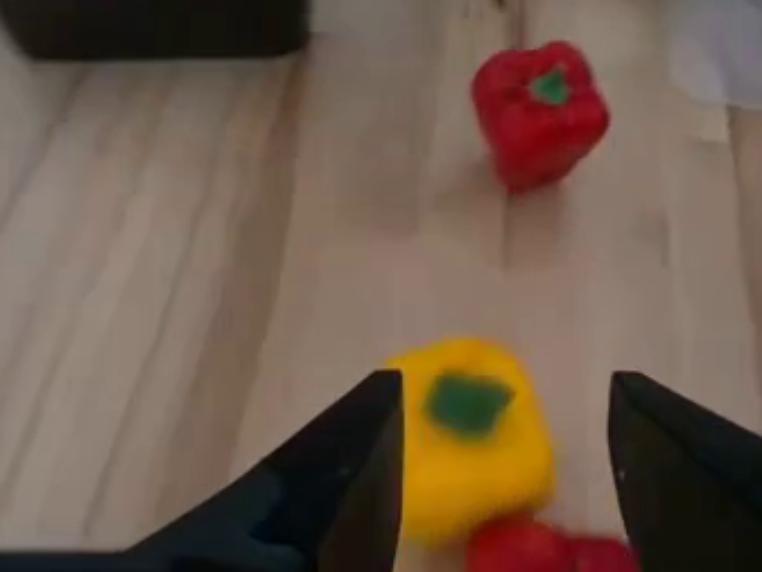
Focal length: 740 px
The breadth of the red pepper at column 541, row 107 is about 0.06 metres.
The photo places the red pepper at column 541, row 107 at a depth of 0.36 metres.
